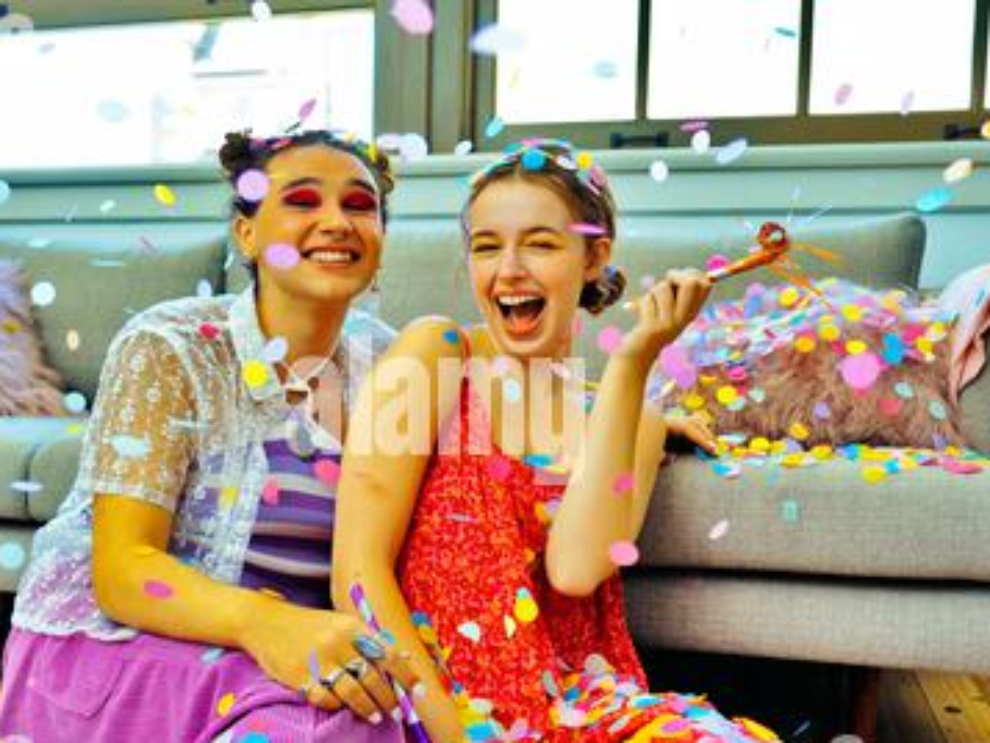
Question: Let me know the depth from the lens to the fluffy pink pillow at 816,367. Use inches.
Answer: About 102.0 inches.

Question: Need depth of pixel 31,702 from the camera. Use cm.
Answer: 192.1 centimeters or so.

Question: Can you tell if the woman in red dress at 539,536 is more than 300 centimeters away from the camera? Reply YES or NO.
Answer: NO

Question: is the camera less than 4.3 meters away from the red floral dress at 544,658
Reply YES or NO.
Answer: YES

